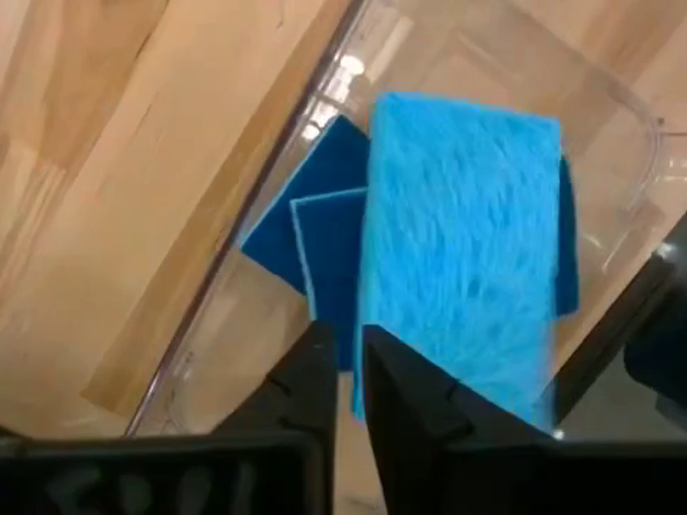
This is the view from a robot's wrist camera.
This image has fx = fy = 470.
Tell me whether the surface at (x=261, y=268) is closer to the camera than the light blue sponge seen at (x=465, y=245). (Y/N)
N
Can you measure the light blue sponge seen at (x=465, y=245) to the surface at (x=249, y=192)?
8.8 cm
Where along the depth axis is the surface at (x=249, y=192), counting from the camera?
18.5 cm
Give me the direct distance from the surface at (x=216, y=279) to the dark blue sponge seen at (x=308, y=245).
5.1 cm
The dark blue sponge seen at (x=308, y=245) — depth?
16.3 cm
